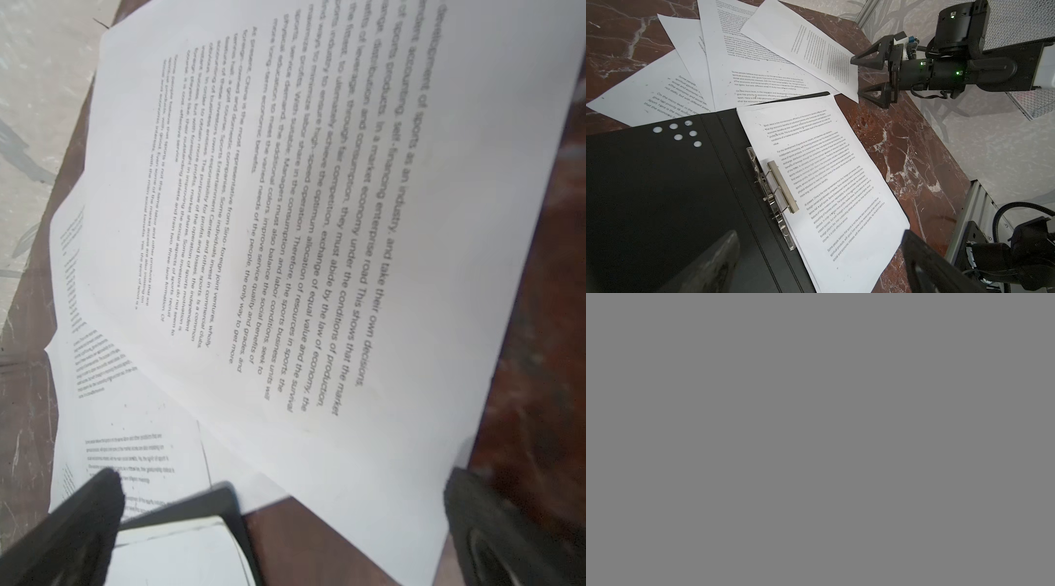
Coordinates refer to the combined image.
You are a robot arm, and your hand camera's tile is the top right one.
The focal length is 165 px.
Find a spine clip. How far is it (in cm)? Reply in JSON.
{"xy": [782, 187], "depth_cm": 20.8}
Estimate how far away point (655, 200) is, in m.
0.17
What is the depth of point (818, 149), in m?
0.29
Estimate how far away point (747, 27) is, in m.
0.35
